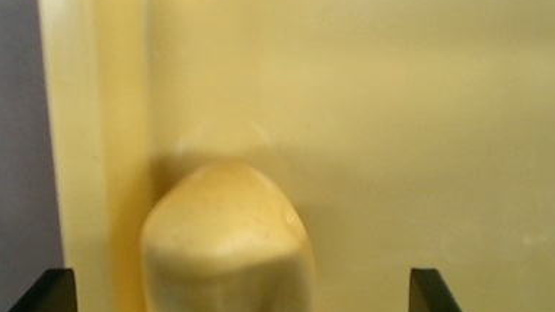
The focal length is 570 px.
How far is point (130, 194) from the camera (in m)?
0.195
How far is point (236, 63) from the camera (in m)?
0.195
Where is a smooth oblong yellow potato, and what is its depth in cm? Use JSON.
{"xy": [229, 296], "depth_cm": 16.9}
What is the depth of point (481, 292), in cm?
21.8
